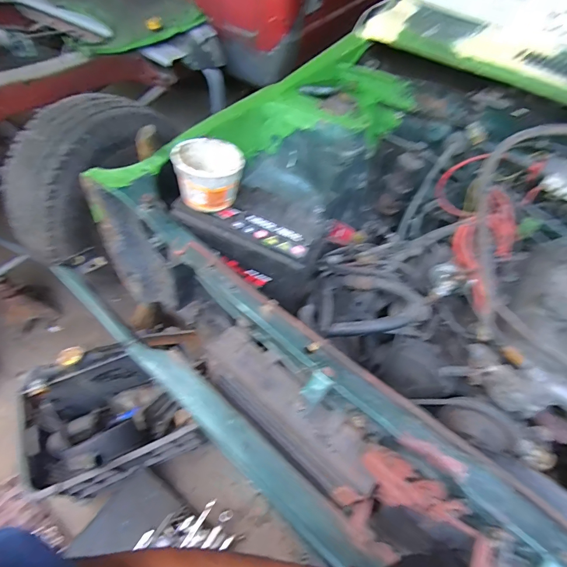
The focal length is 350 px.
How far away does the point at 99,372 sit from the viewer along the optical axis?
1.138 meters

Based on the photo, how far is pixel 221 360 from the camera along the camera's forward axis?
51.8 centimetres

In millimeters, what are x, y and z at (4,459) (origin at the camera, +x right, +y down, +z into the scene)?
(-1007, 637, 1275)

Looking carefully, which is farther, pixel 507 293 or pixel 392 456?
pixel 507 293

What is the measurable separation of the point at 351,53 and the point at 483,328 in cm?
73.4

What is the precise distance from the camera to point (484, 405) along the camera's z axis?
1.971ft

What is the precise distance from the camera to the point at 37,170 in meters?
1.132

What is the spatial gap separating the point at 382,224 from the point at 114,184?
748 millimetres

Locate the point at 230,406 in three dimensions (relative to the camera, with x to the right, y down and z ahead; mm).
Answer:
(-78, 181, 521)

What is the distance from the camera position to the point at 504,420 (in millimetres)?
590

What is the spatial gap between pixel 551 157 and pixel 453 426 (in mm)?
556

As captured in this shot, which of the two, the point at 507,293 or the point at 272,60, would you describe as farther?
the point at 272,60

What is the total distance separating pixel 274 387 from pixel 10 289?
1.516m

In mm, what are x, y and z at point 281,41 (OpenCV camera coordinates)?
(-10, -1223, 1787)

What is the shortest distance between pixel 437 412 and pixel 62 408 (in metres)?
1.201

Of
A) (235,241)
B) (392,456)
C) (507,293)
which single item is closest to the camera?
(392,456)

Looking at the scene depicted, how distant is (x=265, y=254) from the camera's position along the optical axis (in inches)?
22.01

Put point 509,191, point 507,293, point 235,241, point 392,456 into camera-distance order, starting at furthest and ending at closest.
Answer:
point 509,191
point 507,293
point 235,241
point 392,456

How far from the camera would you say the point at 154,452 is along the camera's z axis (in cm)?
117.9

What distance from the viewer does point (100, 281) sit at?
51.57 inches

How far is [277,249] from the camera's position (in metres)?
0.544

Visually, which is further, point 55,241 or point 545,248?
point 55,241

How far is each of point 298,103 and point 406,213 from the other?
1.092ft
